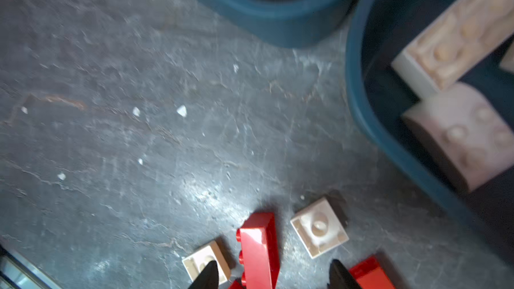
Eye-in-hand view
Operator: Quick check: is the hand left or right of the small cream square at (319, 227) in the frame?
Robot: left
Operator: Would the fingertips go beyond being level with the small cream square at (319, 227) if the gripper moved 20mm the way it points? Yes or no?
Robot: No
